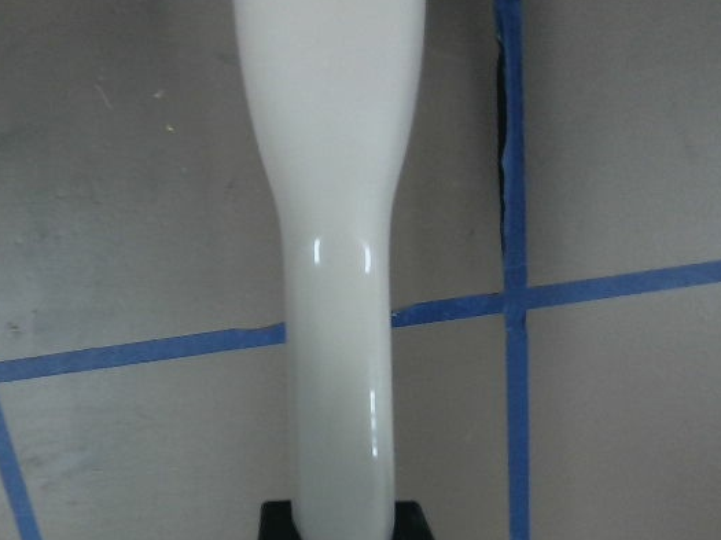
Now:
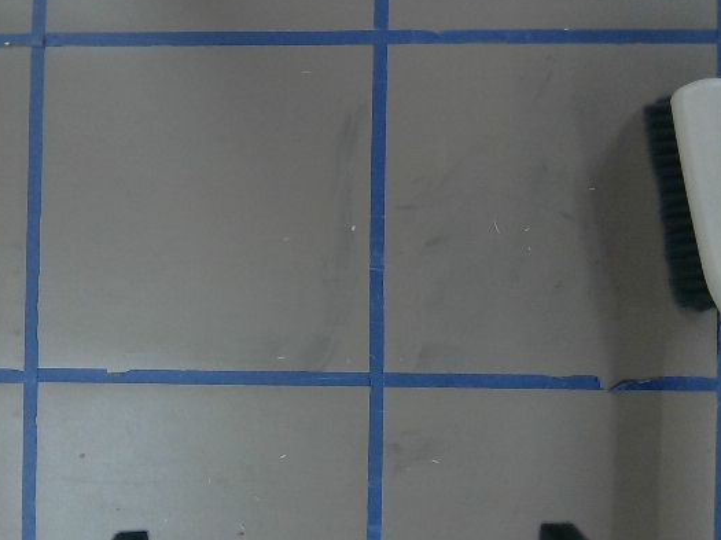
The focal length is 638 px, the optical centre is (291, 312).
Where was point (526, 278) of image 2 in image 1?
[171, 181]
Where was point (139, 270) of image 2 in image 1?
out of view
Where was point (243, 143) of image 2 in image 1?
out of view
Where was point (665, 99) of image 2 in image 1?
out of view
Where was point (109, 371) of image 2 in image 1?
out of view
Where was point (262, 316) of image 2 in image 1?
out of view
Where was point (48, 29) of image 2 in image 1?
out of view
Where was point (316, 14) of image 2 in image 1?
out of view
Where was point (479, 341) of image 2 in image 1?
[120, 294]
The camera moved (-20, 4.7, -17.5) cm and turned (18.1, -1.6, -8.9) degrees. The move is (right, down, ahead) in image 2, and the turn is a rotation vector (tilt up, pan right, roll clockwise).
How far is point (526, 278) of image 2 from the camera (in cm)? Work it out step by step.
Match in image 1: (171, 181)
Lens distortion: small
Without the rotation = (171, 181) rotated by (-18.1, 1.6, 8.9) degrees = (197, 369)
Shift in x = 197 - 526 = -329 px
Pixels from centre = 197 - 291 = -94 px
Depth = (focal length * move right - pixels from centre * move ahead) / shift = (638 * (-20) - (-94) * (-17.5)) / (-329) = (-12760 - 1645) / (-329) = -14405 / (-329) = 43.8 cm
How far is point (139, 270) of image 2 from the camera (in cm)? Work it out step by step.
Match in image 1: out of view, so can't triangulate
Depth: about 44.7 cm
